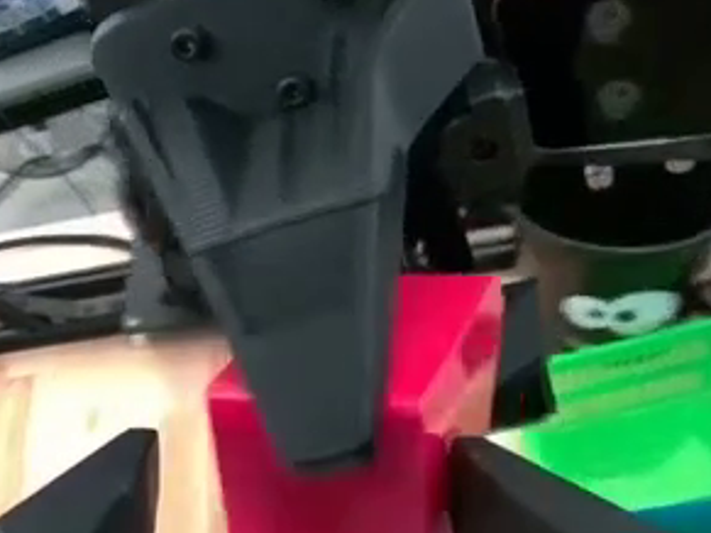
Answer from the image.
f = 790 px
(1) Work out whether point (323, 77) or point (35, 123) is the more distant one.
Solution: point (35, 123)
(2) what is distance between point (37, 191) and point (35, 123)
I need it in m. No need to be exact. Digits only.
Solution: 1.53
(3) What depth would a depth sensor at the camera report for point (541, 3) in m? No need to be exact. Digits only.
Solution: 0.18
(4) Which has the larger distance to the camera, point (138, 284) or point (189, 182)?
Solution: point (138, 284)
(5) How far back from point (291, 433) is point (37, 191) along the optical axis in m? No need to be exact. Digits only.
Solution: 2.22
(6) Measure point (138, 284) to point (323, 77), straight line. I need it in m. No need to be exact. Digits only.
Solution: 0.55
